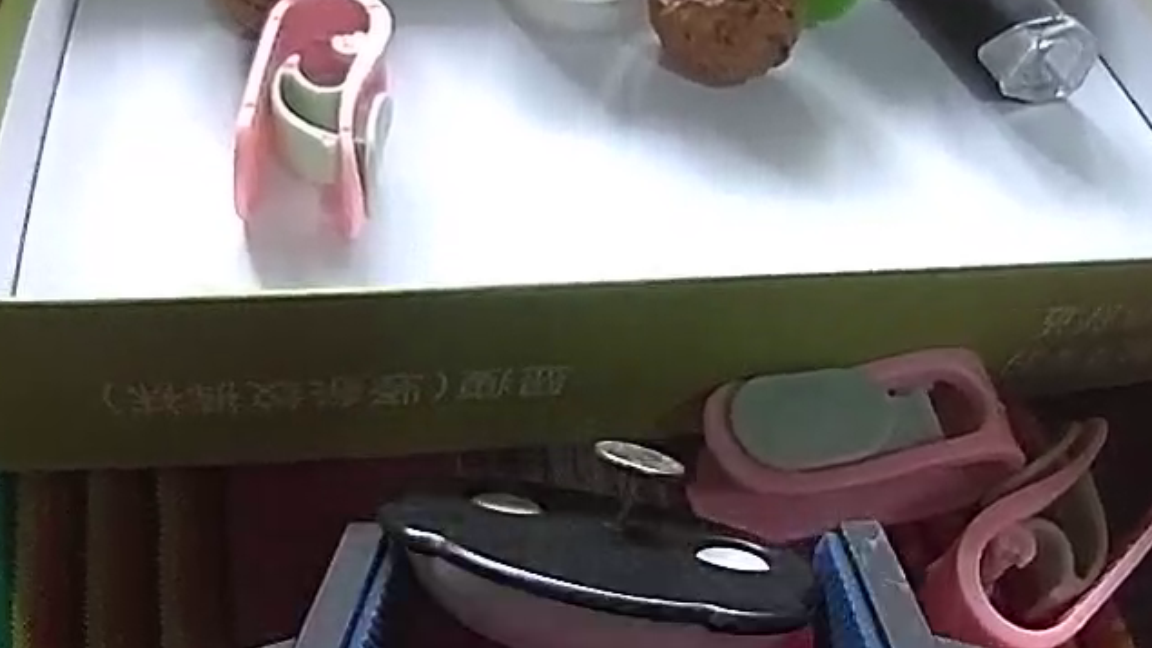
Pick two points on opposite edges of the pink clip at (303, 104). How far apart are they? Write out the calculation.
Physical size: about 2.3 cm
Opposite edges: (244, 92), (386, 121)
Apparent size = sqrt((386 - 244)^2 + (121 - 92)^2) = 145 px
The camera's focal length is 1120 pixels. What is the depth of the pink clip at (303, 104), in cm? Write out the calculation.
Depth = focal length * physical size / apparent size = 1120 * 2.3 / 145 = 17.8 cm
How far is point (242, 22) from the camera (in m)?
0.197
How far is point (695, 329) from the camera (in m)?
0.140
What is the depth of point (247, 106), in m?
0.165
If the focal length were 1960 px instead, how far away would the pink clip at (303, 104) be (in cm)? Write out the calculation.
Depth = focal length * physical size / apparent size = 1960 * 2.3 / 145 = 31.1 cm
